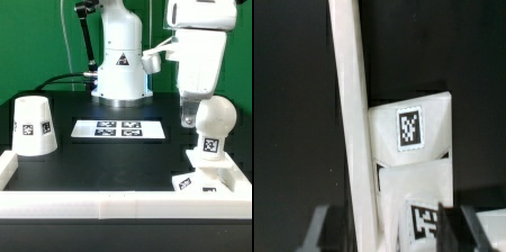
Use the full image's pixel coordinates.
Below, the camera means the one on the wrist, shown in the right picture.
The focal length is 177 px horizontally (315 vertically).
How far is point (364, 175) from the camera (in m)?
0.184
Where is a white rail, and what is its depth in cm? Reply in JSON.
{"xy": [353, 112], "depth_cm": 17.4}
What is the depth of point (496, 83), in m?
0.186
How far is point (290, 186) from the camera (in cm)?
22.8
